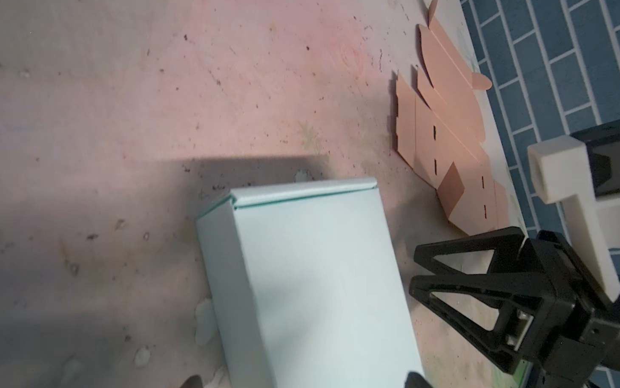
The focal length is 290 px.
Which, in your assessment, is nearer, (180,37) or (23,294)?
(23,294)

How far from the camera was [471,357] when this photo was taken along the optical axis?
0.983 ft

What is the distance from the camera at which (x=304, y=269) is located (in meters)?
0.129

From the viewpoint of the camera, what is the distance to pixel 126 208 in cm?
12.5

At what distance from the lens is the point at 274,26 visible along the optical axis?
0.221 meters

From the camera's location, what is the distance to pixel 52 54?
12.3 centimetres

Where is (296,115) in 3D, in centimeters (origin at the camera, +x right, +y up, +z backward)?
(-1.1, 5.1, -21.2)

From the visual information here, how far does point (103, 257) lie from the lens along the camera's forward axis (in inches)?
4.51

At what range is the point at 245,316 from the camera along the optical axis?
0.378 ft

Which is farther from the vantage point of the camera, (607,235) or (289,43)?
(289,43)

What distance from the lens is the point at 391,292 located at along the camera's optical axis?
0.168 metres

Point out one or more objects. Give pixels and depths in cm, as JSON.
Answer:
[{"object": "flat salmon cardboard blank", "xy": [448, 141], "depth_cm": 39.4}, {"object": "box", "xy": [311, 296], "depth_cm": 12.8}]

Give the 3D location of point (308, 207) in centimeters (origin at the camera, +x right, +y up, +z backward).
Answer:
(-0.1, -0.7, -14.1)

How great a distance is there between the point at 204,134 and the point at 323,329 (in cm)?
11.4

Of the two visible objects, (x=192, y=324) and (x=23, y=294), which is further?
(x=192, y=324)

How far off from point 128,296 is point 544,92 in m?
0.736

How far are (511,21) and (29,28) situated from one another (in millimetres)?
749

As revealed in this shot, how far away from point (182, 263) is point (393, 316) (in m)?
0.119
